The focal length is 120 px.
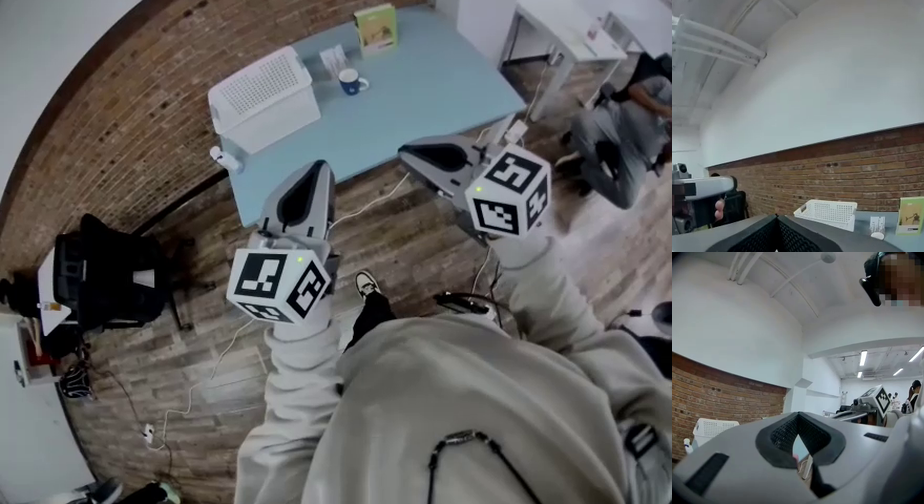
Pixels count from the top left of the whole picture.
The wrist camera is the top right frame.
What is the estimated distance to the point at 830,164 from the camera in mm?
1096

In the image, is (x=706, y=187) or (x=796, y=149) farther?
(x=796, y=149)

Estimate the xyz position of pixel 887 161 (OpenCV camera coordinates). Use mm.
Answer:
(728, 245, 837)

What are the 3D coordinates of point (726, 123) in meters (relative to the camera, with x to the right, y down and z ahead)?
(-1.406, -0.119, 2.139)

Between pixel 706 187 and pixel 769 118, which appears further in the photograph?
pixel 769 118

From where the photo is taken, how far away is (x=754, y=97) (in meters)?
1.652

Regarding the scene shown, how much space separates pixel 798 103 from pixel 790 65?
0.483 meters

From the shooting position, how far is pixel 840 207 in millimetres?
679

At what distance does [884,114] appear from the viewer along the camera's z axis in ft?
2.627

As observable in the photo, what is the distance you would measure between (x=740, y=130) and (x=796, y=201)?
4.546 feet

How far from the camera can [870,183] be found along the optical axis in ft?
2.858

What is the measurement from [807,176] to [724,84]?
248.9 cm

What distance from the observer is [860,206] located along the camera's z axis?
858mm

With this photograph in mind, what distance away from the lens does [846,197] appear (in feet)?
3.101

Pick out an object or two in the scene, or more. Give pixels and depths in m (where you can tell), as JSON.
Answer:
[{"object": "basket", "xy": [826, 212], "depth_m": 0.715}, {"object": "pale cup", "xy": [878, 229]}]

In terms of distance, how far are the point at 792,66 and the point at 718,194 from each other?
1425 millimetres

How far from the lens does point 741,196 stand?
3.489 ft

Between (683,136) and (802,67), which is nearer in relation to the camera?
(802,67)
